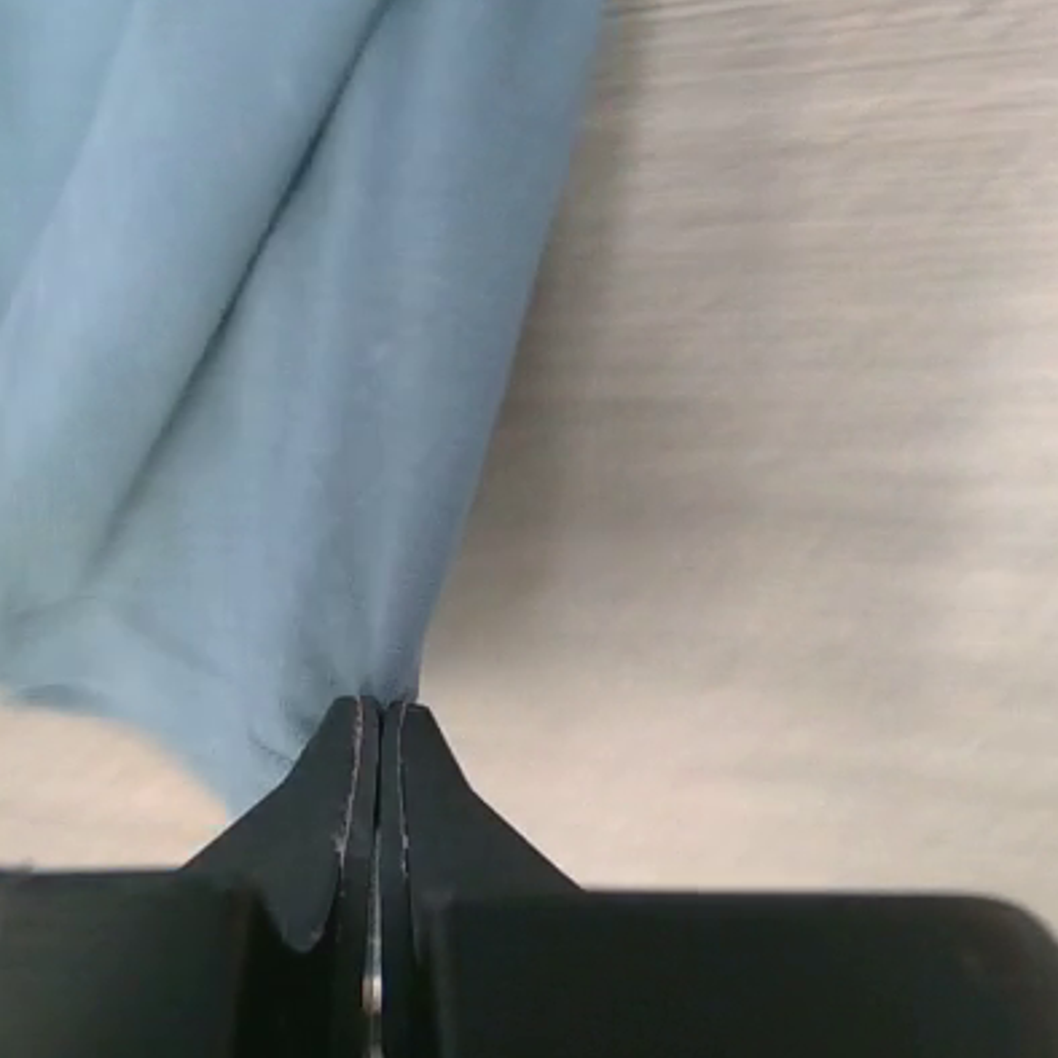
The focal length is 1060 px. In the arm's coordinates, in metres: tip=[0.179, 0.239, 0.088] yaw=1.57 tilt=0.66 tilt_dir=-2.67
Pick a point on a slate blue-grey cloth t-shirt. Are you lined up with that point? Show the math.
Slate blue-grey cloth t-shirt: at (202, 221)
Going straight down, the gripper lands at: (513, 593)
Error right in the image: about -0.059 m
Error up in the image: about 0.073 m
Image right, in the arm's axes = (cos(yaw), sin(yaw)) = (cos(1.57), sin(1.57)) = (0.001, 1.000)
Image up, in the arm's axes = (-sin(yaw), cos(yaw)) = (-1.000, 0.001)
Move = error right * image right + error up * image up = -0.059 * (0.001, 1.000) + 0.073 * (-1.000, 0.001) = (-0.073, -0.059) m
New position = tip + move = (0.179, 0.239) + (-0.073, -0.059) = (0.106, 0.180) m
Distance to move = sqrt((-0.073)^2 + (-0.059)^2) = 0.094 m
Lined up (within 0.02 m)? 0.094 >= 0.02, so no
